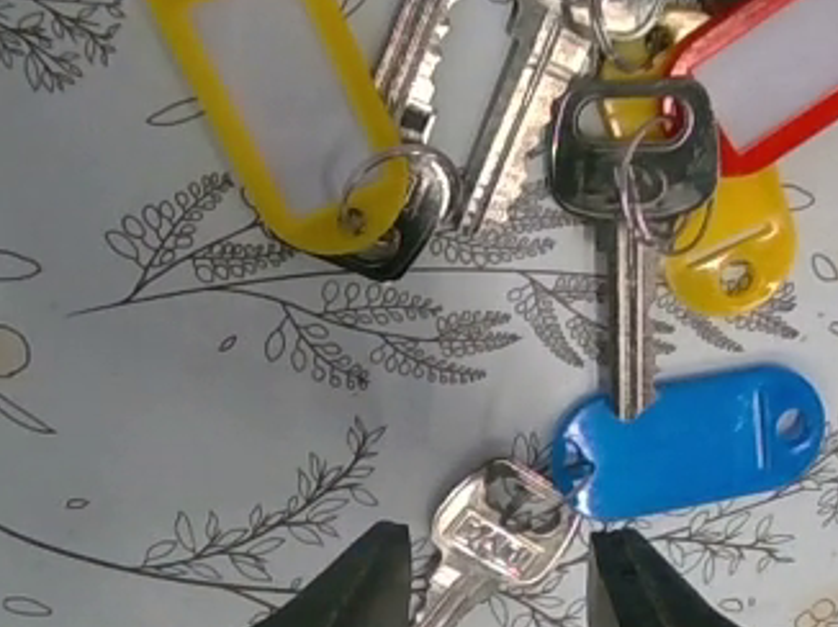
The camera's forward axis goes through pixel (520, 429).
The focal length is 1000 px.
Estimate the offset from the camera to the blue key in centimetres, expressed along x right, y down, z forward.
(3.4, 0.2, 16.9)
